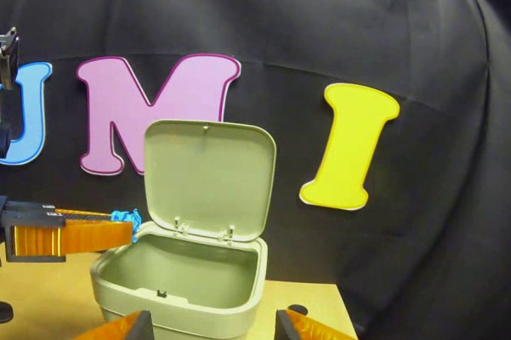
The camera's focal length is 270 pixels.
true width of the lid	0.187 m.
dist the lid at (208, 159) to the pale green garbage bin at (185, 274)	0.243 m.
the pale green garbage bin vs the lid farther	The pale green garbage bin.
